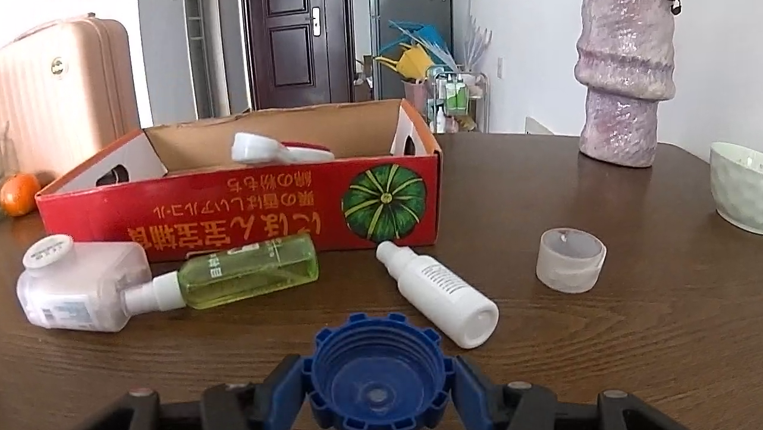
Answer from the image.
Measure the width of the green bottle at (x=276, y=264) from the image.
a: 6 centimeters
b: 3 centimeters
b
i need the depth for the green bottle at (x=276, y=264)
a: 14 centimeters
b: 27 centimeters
b
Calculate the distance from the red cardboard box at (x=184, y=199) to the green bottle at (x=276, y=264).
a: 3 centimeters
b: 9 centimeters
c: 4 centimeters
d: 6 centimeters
b
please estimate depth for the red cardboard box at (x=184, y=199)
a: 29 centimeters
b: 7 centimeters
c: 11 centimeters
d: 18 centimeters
a
